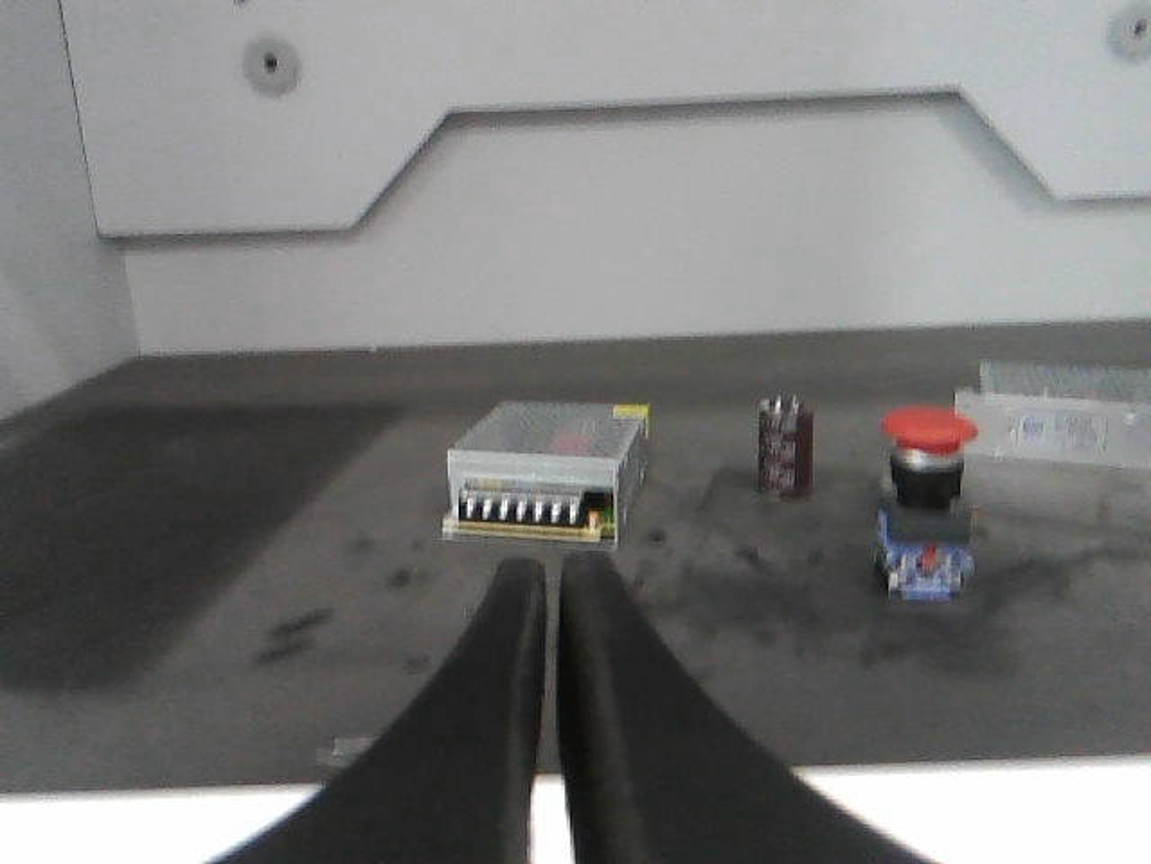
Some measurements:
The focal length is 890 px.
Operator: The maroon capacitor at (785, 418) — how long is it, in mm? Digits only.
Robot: 57
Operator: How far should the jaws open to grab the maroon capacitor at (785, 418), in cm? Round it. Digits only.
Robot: 3
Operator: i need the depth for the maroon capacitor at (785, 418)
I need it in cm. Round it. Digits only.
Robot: 50
